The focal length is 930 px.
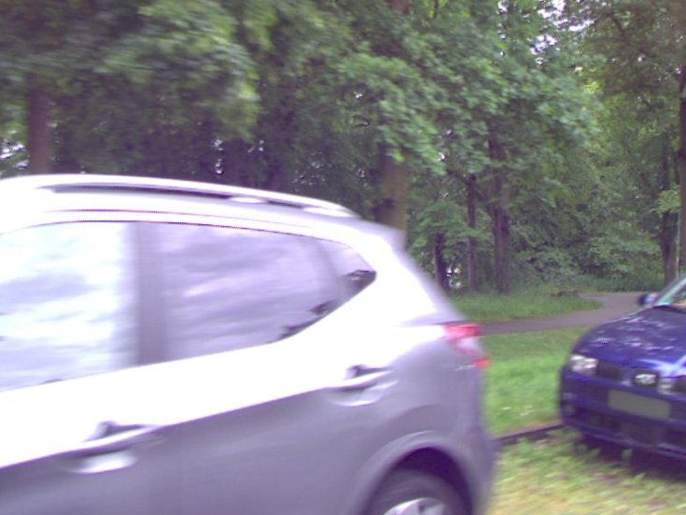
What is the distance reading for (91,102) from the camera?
11156 mm

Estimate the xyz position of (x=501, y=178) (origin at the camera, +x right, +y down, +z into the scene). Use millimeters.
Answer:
(5474, -2662, 33173)

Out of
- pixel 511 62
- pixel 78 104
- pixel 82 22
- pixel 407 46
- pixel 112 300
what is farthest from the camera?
pixel 511 62

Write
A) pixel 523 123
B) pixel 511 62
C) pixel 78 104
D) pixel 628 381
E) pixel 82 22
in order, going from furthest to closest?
pixel 523 123 > pixel 511 62 > pixel 78 104 > pixel 82 22 > pixel 628 381

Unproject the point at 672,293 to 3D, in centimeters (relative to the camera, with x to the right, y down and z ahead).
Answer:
(247, 25, 730)

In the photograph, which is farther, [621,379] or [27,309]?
[621,379]

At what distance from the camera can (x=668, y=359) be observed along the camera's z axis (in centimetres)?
594

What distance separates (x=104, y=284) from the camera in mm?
2416

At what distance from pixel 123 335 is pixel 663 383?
11.8 feet

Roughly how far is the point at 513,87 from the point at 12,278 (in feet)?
36.8

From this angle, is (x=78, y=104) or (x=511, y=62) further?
(x=511, y=62)

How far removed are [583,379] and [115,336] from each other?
11.6 feet

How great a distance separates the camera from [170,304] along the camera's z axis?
2484 mm

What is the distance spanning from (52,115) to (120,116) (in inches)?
67.0

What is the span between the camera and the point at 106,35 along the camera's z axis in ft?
24.3

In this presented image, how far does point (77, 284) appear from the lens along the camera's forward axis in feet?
7.31

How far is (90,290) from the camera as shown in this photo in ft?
7.86

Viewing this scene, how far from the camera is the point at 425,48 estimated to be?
12372 mm

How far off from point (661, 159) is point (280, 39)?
3136 centimetres

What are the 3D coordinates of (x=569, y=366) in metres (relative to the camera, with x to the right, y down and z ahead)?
(1.52, 0.71, 6.50)

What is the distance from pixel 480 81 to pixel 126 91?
4.76 metres

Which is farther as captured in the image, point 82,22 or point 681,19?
point 681,19

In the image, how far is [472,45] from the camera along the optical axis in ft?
42.8
